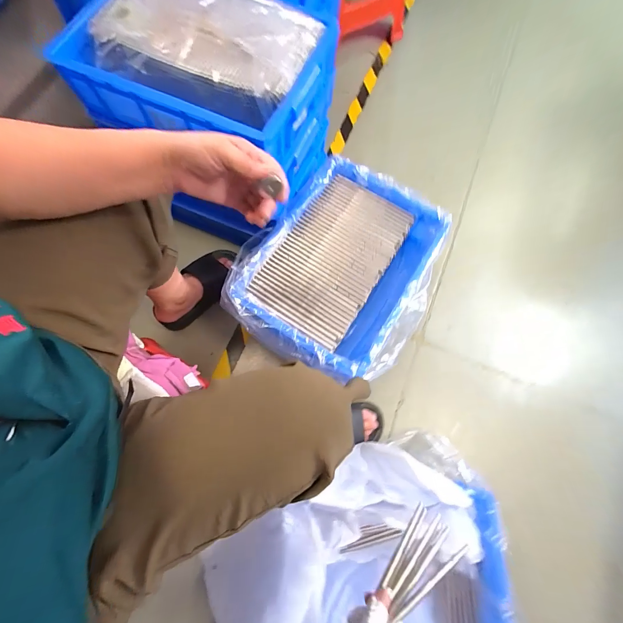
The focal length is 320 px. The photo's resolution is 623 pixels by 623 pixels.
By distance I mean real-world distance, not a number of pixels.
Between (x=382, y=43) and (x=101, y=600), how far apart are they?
154.4 centimetres

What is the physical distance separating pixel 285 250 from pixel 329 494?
480 mm

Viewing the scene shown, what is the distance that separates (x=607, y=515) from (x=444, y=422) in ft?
1.400

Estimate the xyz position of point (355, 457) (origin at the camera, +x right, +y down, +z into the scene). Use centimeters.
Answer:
(8.9, 29.4, 63.8)

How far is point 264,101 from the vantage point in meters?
0.526

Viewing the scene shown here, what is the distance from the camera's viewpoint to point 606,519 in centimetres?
74.2

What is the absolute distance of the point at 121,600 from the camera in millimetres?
321

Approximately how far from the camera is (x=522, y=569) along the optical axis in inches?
30.53

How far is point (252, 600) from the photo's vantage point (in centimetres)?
57.5

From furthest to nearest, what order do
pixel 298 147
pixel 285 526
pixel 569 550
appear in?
pixel 569 550, pixel 298 147, pixel 285 526

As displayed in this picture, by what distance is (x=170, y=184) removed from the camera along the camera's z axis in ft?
1.164

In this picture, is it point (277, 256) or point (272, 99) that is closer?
point (272, 99)

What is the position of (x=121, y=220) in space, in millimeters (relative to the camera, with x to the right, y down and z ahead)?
(-245, -117, 407)

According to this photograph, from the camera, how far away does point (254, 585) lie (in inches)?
22.95

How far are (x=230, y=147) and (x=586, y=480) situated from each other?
1077 millimetres

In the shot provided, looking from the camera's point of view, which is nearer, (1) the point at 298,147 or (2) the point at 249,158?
(2) the point at 249,158

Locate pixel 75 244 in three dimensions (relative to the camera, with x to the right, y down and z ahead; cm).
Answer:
(-29.1, -8.2, 39.0)

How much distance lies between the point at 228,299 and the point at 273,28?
1.503 feet

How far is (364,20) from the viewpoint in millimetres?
1047

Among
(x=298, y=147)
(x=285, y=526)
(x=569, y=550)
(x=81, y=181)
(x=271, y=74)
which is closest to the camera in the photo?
(x=81, y=181)

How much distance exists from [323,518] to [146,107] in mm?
811

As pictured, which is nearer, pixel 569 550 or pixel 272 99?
pixel 272 99

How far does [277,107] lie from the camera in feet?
1.645
